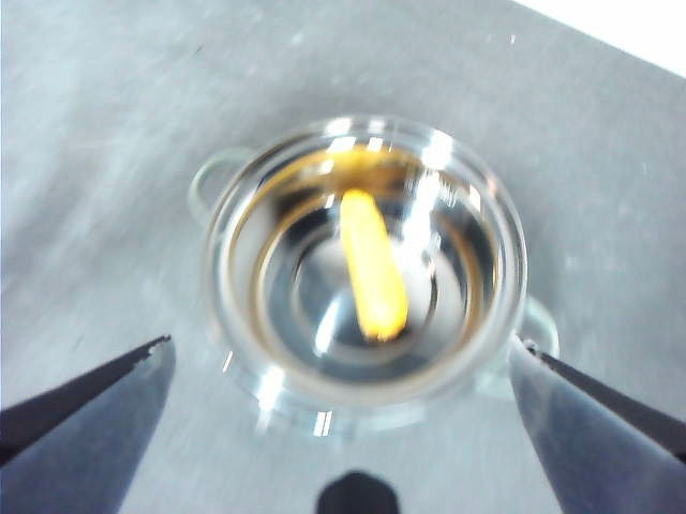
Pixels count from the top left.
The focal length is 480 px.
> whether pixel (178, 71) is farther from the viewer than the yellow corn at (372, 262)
Yes
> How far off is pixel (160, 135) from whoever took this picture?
552mm
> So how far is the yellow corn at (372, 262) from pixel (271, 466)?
207mm
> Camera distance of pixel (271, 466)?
432mm
